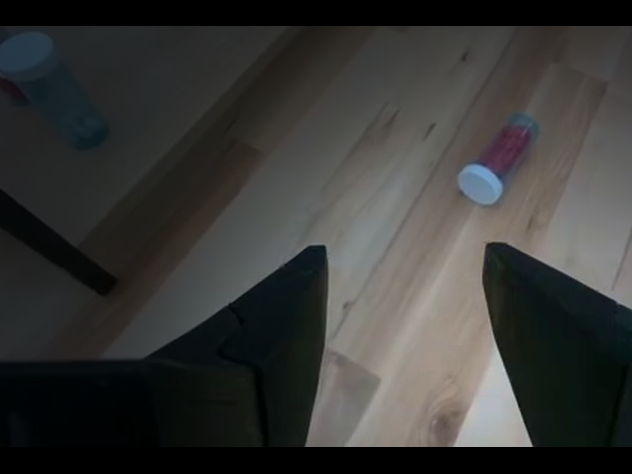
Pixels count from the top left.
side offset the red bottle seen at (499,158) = 73 mm right
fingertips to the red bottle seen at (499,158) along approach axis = 187 mm
